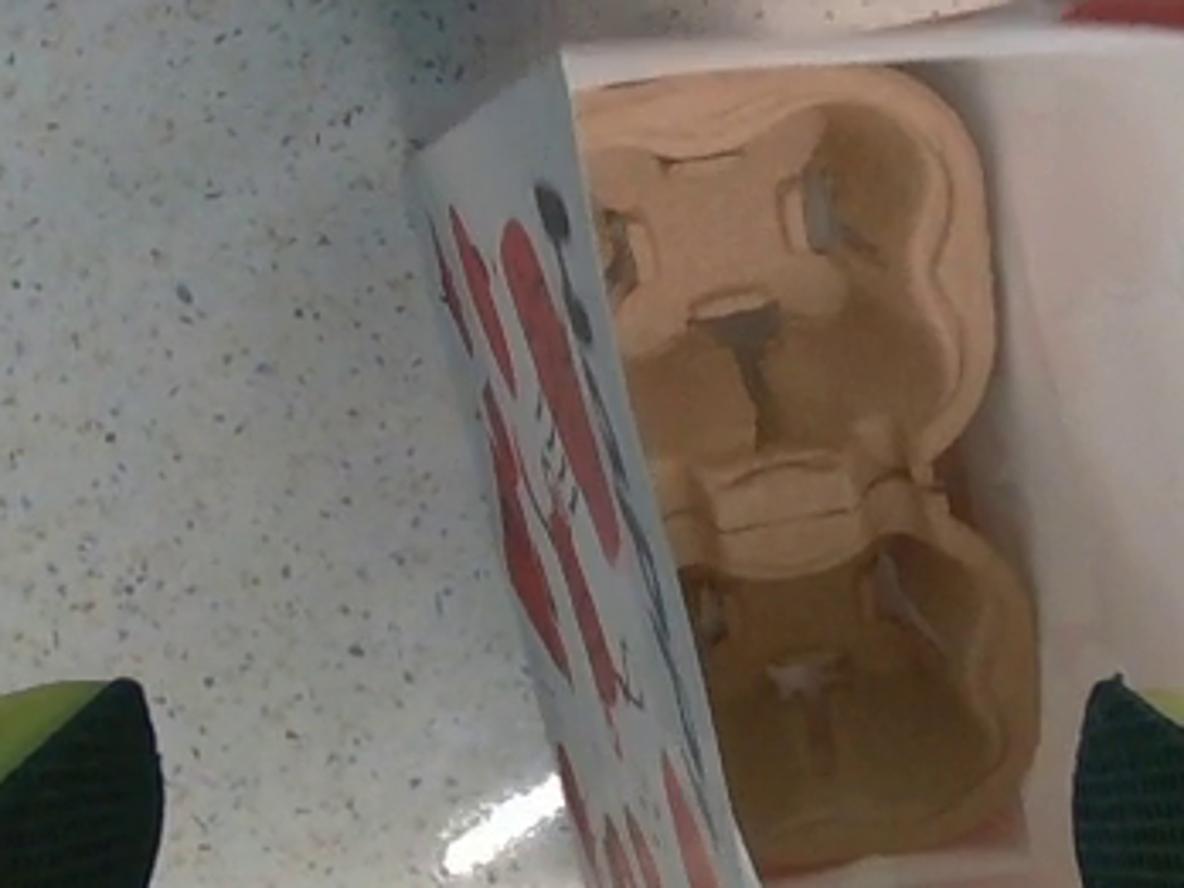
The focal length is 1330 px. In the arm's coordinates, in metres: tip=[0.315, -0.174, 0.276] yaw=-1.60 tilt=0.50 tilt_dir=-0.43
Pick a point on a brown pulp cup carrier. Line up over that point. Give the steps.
Brown pulp cup carrier: at (821, 478)
Going straight down, the gripper lands at: (412, 380)
Gap right in the picture ≈ 0.087 m
Gap up in the picture ≈ -0.015 m
Picture right, in the arm's axes = (cos(yaw), sin(yaw)) = (cos(-1.60), sin(-1.60)) = (-0.029, -1.000)
Picture up, in the arm's axes = (-sin(yaw), cos(yaw)) = (1.000, -0.029)
Move = gap right · picture right + gap up · picture up = 0.087 · (-0.029, -1.000) + (-0.015) · (1.000, -0.029) = (-0.018, -0.087) m
Target = tip + move = (0.315, -0.174) + (-0.018, -0.087) = (0.297, -0.261) m
Distance to move = √((-0.018)² + (-0.087)²) = 0.089 m
Lined up already (within 0.02 m)? 0.089 ≥ 0.02, so no
